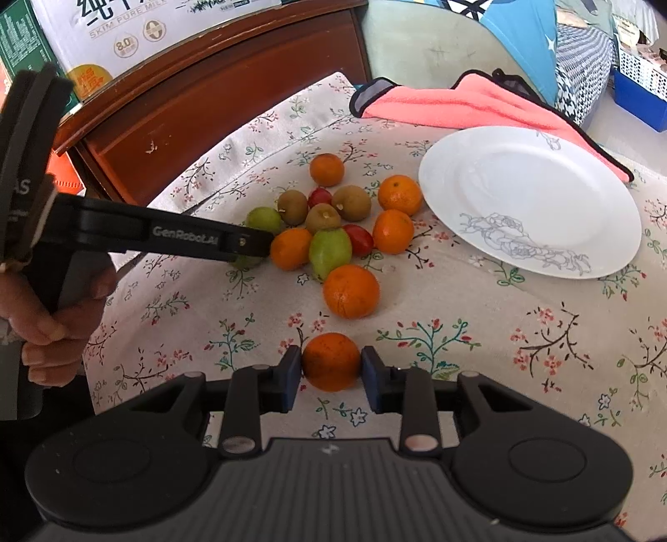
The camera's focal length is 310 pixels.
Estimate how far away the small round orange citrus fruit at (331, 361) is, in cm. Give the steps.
Actual span ≈ 2.6 cm
Opposite edges: (331, 332), (331, 391)
Span in pixels = 391 - 332 = 59 px
Distance = focal length · actual span / span in pixels = 310 · 2.6 / 59 = 13.7 cm
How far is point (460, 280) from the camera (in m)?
0.18
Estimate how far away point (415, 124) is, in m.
0.33
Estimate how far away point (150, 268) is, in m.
0.28
